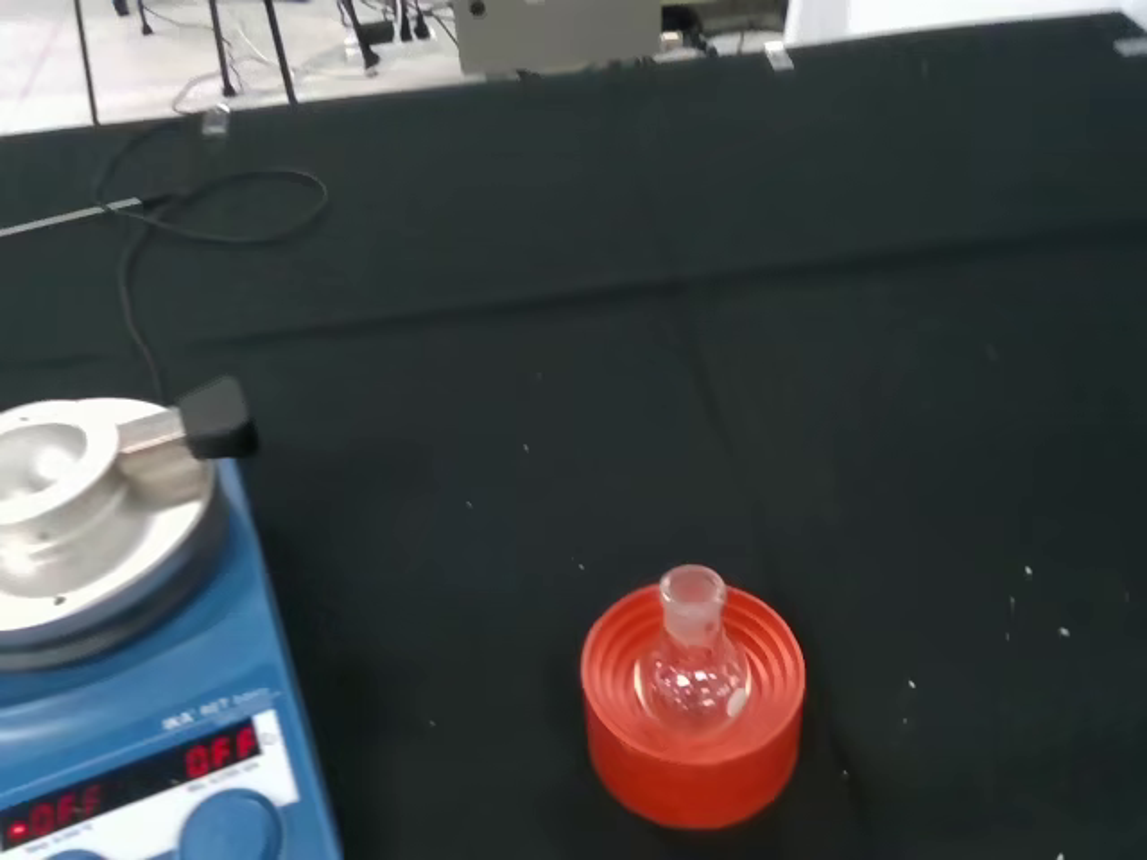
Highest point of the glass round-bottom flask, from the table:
0.098 m
